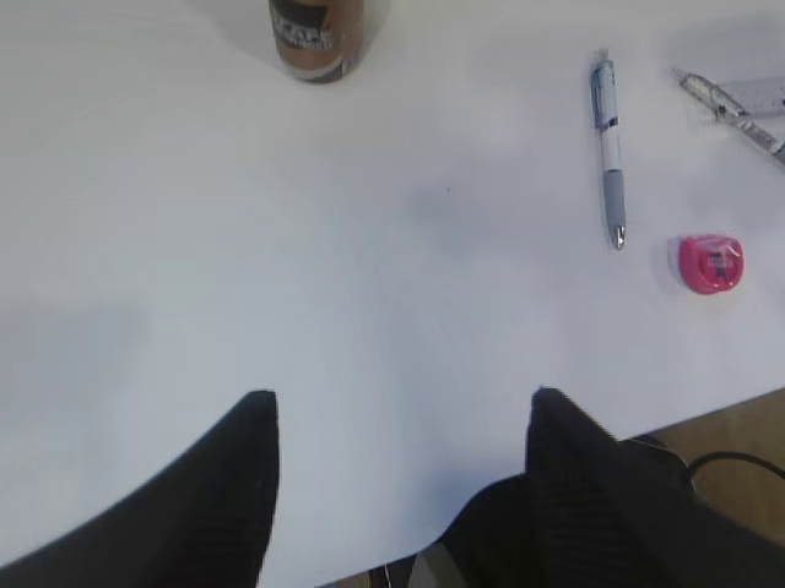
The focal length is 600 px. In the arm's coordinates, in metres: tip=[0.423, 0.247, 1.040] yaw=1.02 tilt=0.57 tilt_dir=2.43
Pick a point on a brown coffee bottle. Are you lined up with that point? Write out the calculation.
Brown coffee bottle: pixel (317, 31)
Going straight down, the gripper lands at: (356, 403)
Offset right in the picture ≈ -0.029 m
Offset up in the picture ≈ 0.214 m
Picture right, in the arm's axes = (cos(yaw), sin(yaw)) = (cos(1.02), sin(1.02)) = (0.523, 0.852)
Picture up, in the arm's axes = (-sin(yaw), cos(yaw)) = (-0.852, 0.523)
Move = offset right × picture right + offset up × picture up = -0.029 × (0.523, 0.852) + 0.214 × (-0.852, 0.523) = (-0.197, 0.087) m
New position = tip + move = (0.423, 0.247) + (-0.197, 0.087) = (0.226, 0.334) m
Length of the move = √((-0.197)² + 0.087²) = 0.215 m
Lined up (within 0.02 m)? 0.215 ≥ 0.02, so no
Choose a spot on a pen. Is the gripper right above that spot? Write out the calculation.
Pen: pixel (604, 79)
Going straight down, the gripper lands at: (356, 403)
Offset right in the picture ≈ 0.169 m
Offset up in the picture ≈ 0.227 m
Picture right, in the arm's axes = (cos(yaw), sin(yaw)) = (cos(1.02), sin(1.02)) = (0.523, 0.852)
Picture up, in the arm's axes = (-sin(yaw), cos(yaw)) = (-0.852, 0.523)
Move = offset right × picture right + offset up × picture up = 0.169 × (0.523, 0.852) + 0.227 × (-0.852, 0.523) = (-0.105, 0.263) m
New position = tip + move = (0.423, 0.247) + (-0.105, 0.263) = (0.318, 0.510) m
Length of the move = √((-0.105)² + 0.263²) = 0.283 m
Lined up (within 0.02 m)? 0.283 ≥ 0.02, so no
